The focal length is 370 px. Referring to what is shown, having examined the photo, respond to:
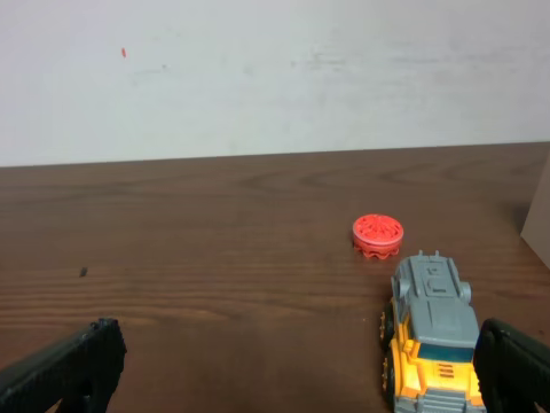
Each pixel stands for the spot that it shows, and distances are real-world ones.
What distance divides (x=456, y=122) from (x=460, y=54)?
0.345 ft

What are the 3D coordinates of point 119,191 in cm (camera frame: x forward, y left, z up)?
(53.9, 22.0, 2.2)

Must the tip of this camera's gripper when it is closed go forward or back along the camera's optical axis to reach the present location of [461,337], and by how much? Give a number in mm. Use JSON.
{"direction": "forward", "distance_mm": 117}

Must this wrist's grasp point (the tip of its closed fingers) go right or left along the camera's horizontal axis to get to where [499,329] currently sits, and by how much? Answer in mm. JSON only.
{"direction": "right", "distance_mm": 49}

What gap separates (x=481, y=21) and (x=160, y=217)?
0.518 m

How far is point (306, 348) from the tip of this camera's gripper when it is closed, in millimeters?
213

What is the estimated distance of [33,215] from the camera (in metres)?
0.492

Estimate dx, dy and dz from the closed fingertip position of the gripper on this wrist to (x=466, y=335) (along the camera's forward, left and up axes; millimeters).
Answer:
(117, -109, -42)

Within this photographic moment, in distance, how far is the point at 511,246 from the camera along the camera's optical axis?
0.382 m

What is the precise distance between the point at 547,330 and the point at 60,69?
664mm

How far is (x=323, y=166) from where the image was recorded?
56.9cm

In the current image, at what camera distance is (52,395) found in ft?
0.241

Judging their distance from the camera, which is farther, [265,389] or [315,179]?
[315,179]

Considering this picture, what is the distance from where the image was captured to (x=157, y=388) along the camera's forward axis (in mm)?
271

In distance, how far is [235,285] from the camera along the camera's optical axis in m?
0.359

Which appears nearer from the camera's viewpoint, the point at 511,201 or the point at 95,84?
the point at 511,201

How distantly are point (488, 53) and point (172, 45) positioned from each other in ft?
1.517

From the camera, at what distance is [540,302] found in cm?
31.4

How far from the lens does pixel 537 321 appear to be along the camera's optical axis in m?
0.296

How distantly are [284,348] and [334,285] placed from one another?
0.084 meters

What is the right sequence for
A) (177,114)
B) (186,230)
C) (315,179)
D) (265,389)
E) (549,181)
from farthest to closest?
(177,114), (315,179), (186,230), (549,181), (265,389)

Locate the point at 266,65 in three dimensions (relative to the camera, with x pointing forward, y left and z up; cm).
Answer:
(54.6, 1.2, 20.5)

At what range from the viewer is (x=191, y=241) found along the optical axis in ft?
1.393

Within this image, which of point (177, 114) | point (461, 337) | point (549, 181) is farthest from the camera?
point (177, 114)

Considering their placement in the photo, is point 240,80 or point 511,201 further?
point 240,80

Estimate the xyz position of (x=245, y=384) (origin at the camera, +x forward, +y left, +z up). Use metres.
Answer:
(0.269, 0.021, -0.129)
